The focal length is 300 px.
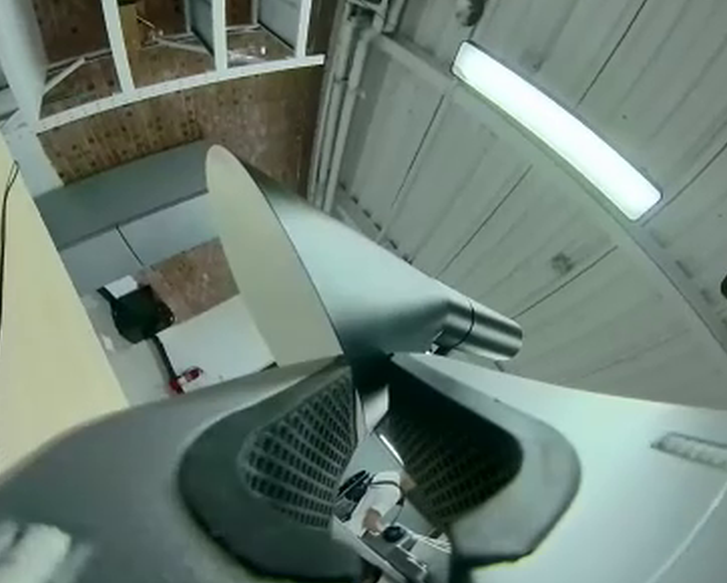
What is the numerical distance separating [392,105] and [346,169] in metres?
1.119

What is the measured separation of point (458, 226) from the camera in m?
2.382

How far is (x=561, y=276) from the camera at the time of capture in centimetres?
187.9

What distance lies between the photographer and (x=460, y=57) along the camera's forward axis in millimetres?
1178

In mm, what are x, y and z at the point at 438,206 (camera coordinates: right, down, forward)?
(640, -701, 2429)

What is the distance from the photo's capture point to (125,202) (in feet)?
4.930

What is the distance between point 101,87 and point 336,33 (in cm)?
167.7

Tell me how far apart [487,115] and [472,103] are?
0.377 ft

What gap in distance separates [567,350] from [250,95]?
3.124 m

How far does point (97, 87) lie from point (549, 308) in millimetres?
3306

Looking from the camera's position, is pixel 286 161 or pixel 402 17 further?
pixel 286 161

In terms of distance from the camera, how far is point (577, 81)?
112.2 centimetres

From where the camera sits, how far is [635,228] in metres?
1.232

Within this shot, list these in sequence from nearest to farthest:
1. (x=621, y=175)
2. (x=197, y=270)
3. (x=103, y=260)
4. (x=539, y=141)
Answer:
(x=621, y=175), (x=539, y=141), (x=103, y=260), (x=197, y=270)

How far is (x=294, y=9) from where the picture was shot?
102.9 cm

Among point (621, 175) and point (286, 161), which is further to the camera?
point (286, 161)

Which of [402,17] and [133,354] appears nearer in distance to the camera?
[402,17]

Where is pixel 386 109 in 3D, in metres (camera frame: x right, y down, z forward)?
(0.202, -1.534, 2.255)

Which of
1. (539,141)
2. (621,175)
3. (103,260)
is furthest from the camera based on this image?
(103,260)

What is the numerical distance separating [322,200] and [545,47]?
249.8 centimetres

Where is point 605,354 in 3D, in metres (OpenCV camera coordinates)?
(1.705, 0.541, 1.890)

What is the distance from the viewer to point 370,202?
10.399ft

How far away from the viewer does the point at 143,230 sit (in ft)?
5.215
